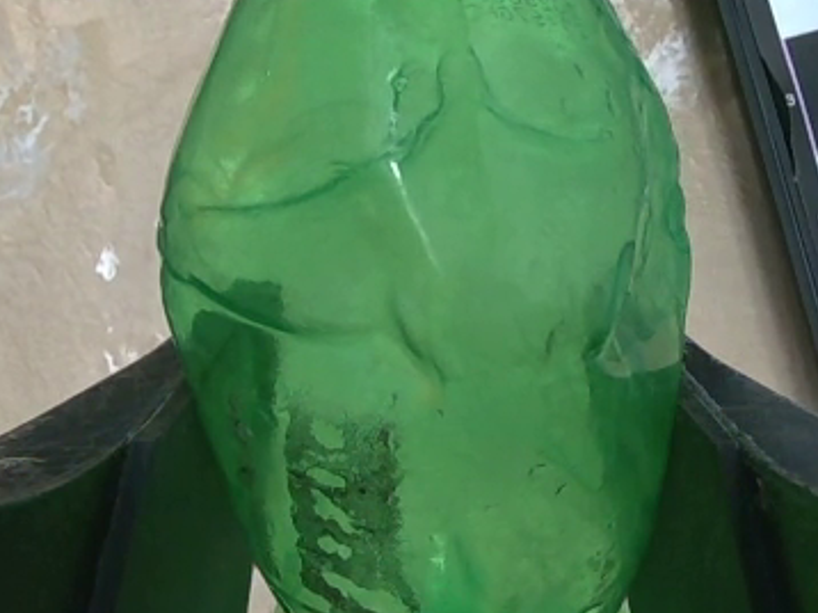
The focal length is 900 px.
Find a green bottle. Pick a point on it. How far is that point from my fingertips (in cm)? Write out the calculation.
Where the fingertips would meet: at (439, 307), depth ≈ 14.9 cm
Green bottle: at (426, 243), depth ≈ 7.8 cm
Forward = object depth - fingertip depth = 7.8 - 14.9 = -7.1 cm
Right of the fingertips ≈ 0.0 cm
Down from the fingertips ≈ -1.4 cm
Distance = sqrt(forward^2 + right^2 + down^2) = sqrt((-7.1)^2 + 0.0^2 + (-1.4)^2) = 7.2 cm
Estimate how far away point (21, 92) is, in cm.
27.7
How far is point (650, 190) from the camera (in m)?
0.089
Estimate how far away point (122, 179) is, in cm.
27.6
